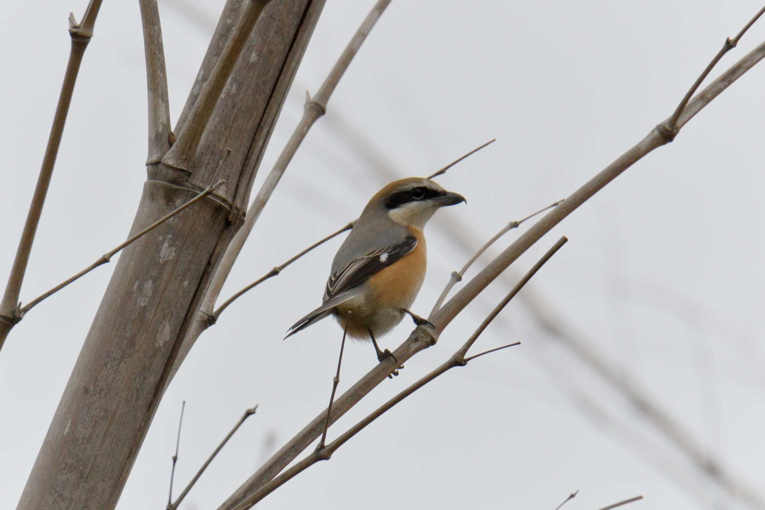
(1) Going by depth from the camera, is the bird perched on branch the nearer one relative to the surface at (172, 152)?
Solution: No
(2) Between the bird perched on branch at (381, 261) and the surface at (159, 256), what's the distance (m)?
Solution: 0.37 metres
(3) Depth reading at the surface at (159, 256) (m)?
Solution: 0.49 metres
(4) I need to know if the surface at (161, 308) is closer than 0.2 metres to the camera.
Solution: No
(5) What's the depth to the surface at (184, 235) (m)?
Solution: 0.49 metres
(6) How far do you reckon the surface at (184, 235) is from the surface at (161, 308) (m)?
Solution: 0.03 metres
